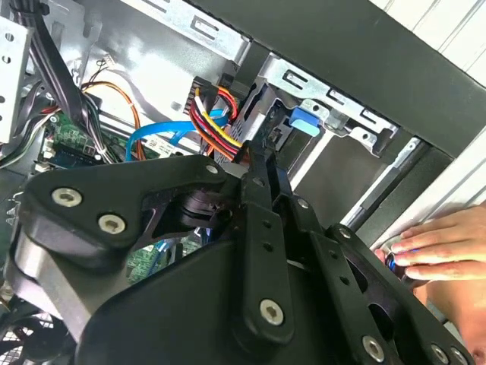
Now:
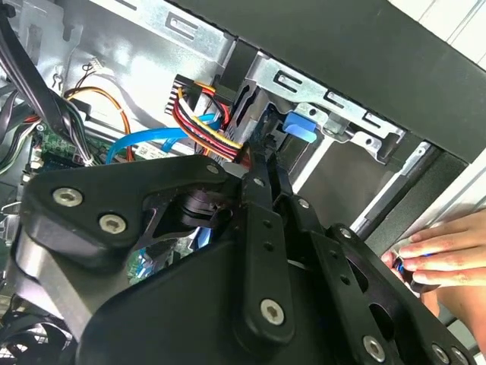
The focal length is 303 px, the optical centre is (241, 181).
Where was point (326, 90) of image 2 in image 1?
[329, 88]
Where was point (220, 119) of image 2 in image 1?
[228, 114]
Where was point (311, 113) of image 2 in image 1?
[315, 109]
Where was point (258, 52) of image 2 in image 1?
[270, 53]
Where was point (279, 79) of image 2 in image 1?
[288, 77]
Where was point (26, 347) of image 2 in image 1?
[31, 331]
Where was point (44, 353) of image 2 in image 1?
[49, 337]
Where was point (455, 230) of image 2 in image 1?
[443, 225]
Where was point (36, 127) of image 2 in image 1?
[50, 118]
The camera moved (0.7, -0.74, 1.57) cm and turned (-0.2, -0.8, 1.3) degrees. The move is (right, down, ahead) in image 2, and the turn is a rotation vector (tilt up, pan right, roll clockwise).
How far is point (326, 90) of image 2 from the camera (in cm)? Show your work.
Same point in image 1: (329, 88)
Lens distortion: small
With the camera's turn undone = (329, 88) rotated by (0.2, 0.8, -1.3) degrees = (332, 84)
Disparity in x = 332 − 326 = 6 px, too small to triangulate
Depth ≈ 13.0 cm
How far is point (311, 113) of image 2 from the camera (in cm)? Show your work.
Same point in image 1: (315, 109)
Lens distortion: small
With the camera's turn undone = (315, 109) rotated by (0.2, 0.8, -1.3) degrees = (318, 106)
Disparity in x = 318 − 311 = 7 px, too small to triangulate
Depth ≈ 14.8 cm
